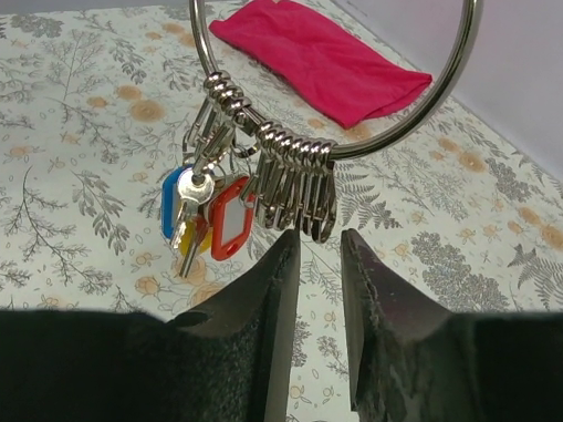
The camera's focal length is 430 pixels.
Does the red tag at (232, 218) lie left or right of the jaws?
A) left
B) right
A) left
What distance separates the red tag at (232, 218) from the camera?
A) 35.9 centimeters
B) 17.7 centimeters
B) 17.7 centimeters
